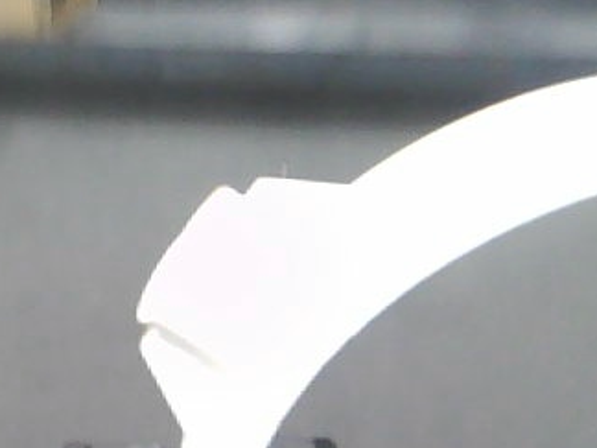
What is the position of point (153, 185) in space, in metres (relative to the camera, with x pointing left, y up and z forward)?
(0.130, 0.035, 0.814)

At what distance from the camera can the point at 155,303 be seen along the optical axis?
10.6 centimetres

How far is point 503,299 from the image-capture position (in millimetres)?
694

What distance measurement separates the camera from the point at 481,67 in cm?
89.5

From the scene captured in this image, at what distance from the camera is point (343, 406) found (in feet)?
1.948

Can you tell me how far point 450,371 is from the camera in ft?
2.057

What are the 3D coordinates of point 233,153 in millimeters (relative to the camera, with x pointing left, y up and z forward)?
(62, 67, 865)

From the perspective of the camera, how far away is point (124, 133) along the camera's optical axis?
0.891 metres

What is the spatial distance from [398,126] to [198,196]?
0.231 m

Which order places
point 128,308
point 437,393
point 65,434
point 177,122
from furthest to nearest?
point 177,122 > point 128,308 > point 437,393 > point 65,434

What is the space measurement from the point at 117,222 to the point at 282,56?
245 millimetres

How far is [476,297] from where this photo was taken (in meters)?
0.695

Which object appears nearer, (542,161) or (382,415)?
(542,161)

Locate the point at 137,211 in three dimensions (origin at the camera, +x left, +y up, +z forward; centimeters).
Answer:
(13.9, 1.1, 78.0)

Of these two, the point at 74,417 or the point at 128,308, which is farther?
the point at 128,308

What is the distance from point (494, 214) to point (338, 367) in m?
0.525

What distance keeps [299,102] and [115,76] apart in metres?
0.186

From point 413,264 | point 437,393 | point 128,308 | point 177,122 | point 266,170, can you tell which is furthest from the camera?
point 177,122

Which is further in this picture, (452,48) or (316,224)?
(452,48)

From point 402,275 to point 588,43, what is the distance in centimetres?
85.1

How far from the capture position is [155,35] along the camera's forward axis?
0.895m

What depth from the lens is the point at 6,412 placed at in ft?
1.880

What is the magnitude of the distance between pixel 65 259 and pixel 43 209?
0.254 ft
